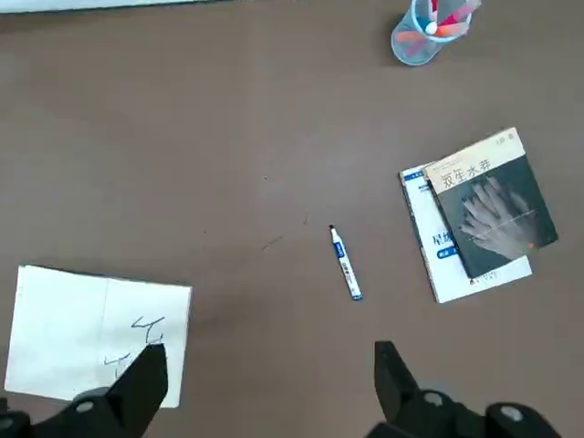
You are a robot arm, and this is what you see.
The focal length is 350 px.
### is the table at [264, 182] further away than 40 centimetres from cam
Yes.

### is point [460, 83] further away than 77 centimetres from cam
No.

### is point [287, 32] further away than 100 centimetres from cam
No.

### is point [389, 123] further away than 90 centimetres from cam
No.

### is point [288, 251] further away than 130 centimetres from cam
No.

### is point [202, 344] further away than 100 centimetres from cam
No.

